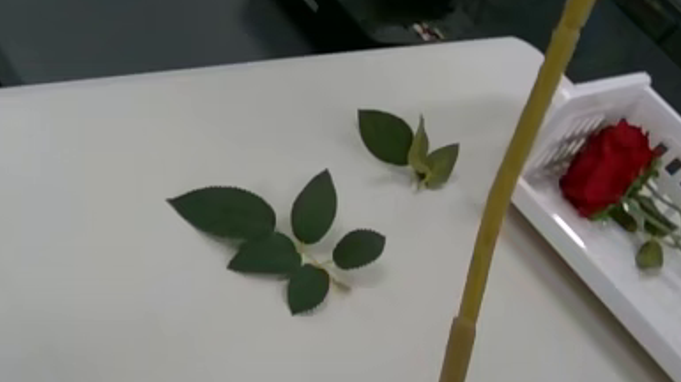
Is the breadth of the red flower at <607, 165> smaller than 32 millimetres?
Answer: no
